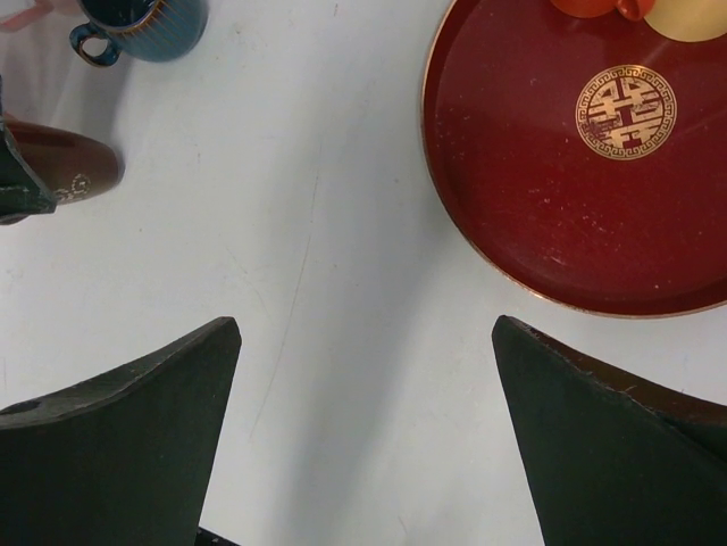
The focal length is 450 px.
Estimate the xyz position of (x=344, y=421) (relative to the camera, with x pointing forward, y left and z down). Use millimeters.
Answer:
(373, 20, 122)

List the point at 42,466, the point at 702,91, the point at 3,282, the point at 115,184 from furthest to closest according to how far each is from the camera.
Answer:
the point at 3,282 > the point at 115,184 > the point at 702,91 > the point at 42,466

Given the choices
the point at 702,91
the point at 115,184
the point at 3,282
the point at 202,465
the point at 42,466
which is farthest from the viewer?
the point at 3,282

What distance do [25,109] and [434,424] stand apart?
0.470 metres

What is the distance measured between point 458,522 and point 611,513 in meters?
0.324

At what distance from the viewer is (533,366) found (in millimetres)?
115

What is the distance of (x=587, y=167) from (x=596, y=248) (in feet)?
0.202

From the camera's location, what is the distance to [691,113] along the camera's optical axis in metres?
0.322

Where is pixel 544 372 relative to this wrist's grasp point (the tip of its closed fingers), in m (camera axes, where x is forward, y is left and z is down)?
(-0.041, -0.044, 0.007)

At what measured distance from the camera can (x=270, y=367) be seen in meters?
0.383

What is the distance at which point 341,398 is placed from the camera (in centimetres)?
37.3

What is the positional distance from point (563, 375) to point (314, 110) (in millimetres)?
328

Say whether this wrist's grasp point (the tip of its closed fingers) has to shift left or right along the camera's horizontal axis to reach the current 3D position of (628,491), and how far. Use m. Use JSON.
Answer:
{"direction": "right", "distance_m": 0.045}

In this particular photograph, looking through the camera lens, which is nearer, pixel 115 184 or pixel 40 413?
pixel 40 413

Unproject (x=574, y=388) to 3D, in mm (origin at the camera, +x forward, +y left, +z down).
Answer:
(92, -43, 23)

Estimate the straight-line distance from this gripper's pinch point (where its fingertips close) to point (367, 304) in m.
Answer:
0.218

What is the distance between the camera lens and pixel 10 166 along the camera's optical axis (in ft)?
0.941

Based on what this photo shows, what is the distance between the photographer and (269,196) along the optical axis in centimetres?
37.8

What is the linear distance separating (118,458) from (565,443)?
0.297ft

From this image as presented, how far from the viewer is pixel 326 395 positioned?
14.77 inches

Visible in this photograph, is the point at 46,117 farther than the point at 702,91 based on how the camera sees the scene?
Yes

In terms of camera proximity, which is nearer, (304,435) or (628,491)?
(628,491)

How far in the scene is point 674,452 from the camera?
0.062 metres

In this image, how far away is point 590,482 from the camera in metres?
0.086

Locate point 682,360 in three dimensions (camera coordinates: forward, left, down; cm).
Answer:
(33.0, -23.6, 6.3)

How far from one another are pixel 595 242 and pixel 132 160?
39.8 centimetres

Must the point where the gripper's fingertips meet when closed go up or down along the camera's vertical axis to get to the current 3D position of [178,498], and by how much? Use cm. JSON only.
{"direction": "down", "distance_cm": 3.6}
